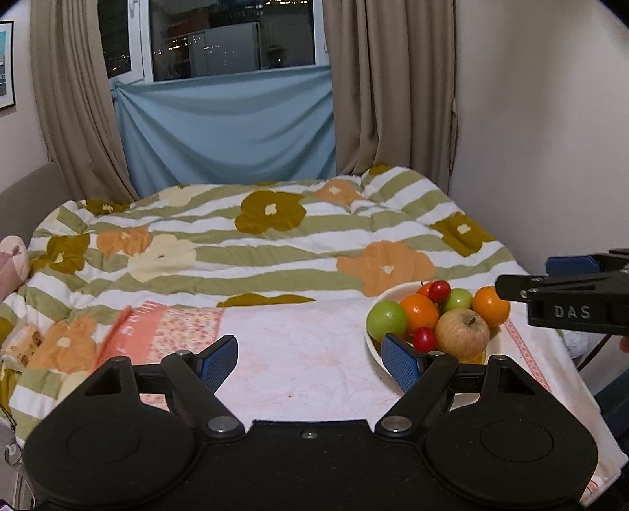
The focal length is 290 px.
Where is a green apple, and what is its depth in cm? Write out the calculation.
Pixel: (387, 316)
Edge pixels: (366, 324), (406, 317)
Apparent size = sqrt((406 - 366)**2 + (324 - 317)**2) = 41 px
Physical size ~ 5.1 cm
Distance from the camera = focal length * physical size / apparent size = 290 * 5.1 / 41 = 36.1 cm
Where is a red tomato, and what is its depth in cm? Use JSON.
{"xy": [440, 290], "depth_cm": 37.8}
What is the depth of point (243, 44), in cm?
112.7
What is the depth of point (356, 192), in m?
1.245
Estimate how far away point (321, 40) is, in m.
1.135
